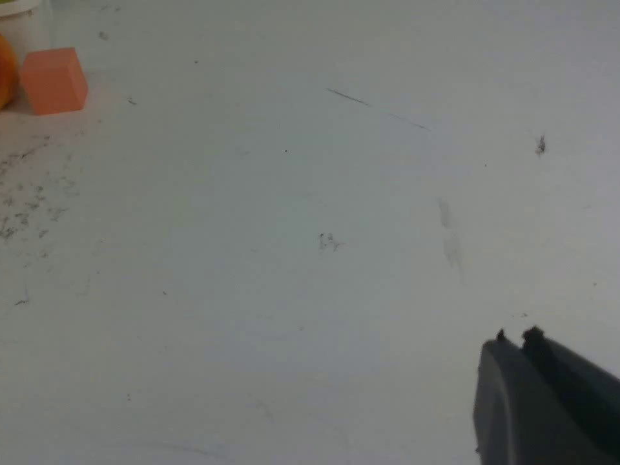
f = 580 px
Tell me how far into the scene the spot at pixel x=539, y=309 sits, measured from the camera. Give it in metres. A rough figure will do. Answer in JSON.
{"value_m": 0.28}
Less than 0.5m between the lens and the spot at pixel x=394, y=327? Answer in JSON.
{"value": true}
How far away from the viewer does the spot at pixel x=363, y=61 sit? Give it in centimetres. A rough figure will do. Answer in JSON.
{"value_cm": 47}
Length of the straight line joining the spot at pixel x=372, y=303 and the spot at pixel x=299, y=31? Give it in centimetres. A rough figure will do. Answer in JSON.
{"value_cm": 32}
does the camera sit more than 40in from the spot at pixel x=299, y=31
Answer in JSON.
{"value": false}
